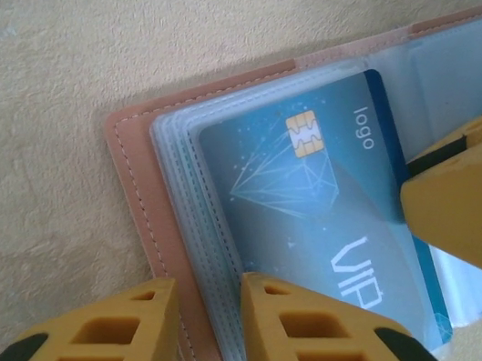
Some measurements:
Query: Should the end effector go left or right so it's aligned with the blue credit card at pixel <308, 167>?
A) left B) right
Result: B) right
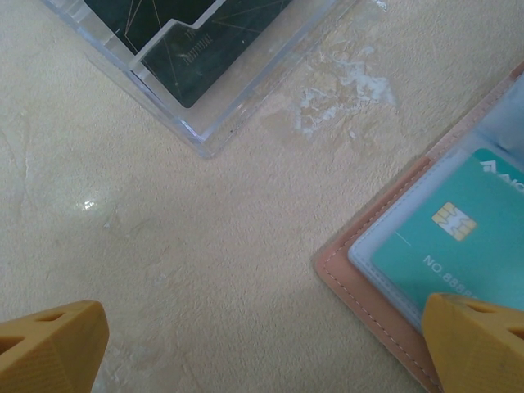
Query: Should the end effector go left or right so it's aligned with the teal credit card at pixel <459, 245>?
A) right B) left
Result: A) right
